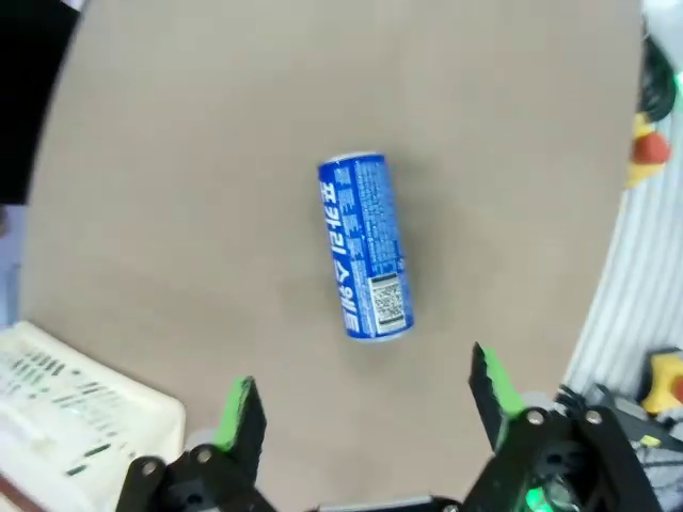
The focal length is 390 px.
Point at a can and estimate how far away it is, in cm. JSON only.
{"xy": [365, 249], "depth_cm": 26.2}
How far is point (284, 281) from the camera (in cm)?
32.3
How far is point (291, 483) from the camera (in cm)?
35.0
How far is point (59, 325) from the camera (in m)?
0.355
